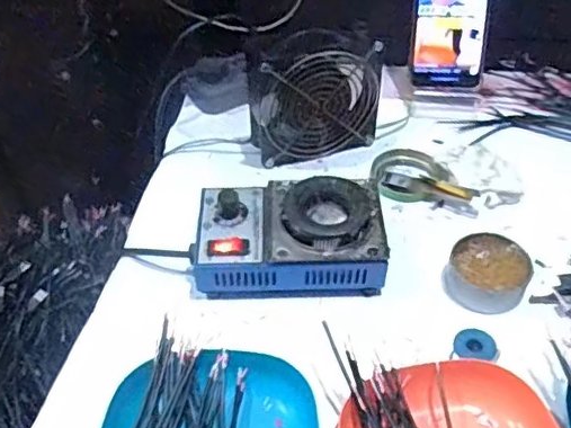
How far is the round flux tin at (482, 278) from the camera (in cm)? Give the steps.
Edges: (441, 273), (533, 273)
Actual size: about 7.4 cm
Apparent size = 533 - 441 = 92 px
Focal length: about 650 px
Distance = focal length * actual size / apparent size = 650 * 7.4 / 92 = 52.3 cm
